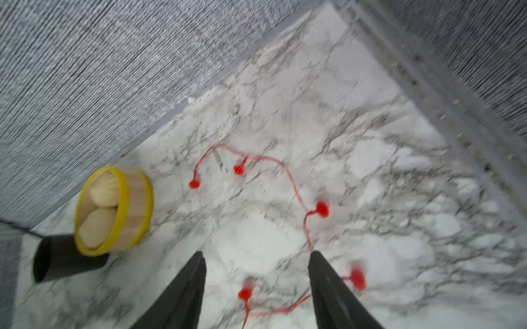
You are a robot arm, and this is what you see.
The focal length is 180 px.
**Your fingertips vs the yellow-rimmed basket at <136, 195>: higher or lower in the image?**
Lower.

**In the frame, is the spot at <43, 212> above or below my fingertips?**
Above.

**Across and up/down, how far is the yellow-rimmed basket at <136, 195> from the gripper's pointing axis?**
Left by 243 mm, then down by 136 mm.

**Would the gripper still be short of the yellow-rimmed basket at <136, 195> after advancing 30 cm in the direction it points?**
Nope.

